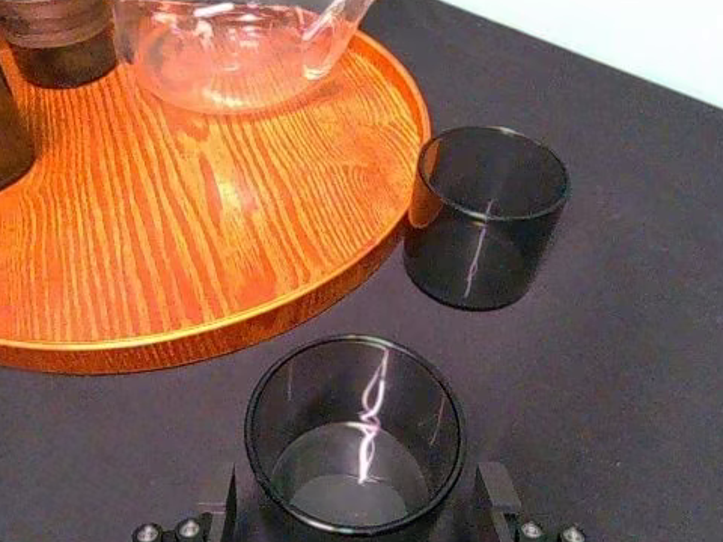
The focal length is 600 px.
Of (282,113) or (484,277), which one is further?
(282,113)

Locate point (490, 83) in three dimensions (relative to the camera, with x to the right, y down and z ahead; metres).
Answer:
(0.087, -0.128, 0.416)

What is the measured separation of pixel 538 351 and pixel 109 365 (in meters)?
0.183

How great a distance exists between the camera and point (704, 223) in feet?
1.069

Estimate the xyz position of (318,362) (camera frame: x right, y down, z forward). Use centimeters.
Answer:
(-1.5, 3.1, 20.3)

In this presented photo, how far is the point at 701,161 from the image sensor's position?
36.4 cm

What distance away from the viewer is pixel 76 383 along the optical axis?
0.240m

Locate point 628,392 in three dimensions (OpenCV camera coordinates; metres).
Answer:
(0.112, 0.051, 0.250)

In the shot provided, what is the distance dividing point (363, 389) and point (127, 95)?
27.6cm

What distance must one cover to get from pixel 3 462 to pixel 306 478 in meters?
0.116

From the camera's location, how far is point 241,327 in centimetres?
24.4

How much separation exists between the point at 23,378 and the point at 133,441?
60 millimetres

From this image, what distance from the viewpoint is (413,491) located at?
212 millimetres

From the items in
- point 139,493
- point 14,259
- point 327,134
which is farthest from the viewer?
point 327,134

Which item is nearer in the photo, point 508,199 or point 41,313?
point 41,313

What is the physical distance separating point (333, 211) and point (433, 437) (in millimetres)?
147

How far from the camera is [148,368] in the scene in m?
0.243

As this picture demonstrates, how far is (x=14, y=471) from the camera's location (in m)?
0.212

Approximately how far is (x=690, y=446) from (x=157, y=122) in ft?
1.079

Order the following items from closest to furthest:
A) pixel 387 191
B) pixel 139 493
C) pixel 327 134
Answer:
1. pixel 139 493
2. pixel 387 191
3. pixel 327 134

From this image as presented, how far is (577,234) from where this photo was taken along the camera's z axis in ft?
1.036

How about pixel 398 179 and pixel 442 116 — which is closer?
pixel 398 179

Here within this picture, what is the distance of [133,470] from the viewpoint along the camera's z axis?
0.707 ft
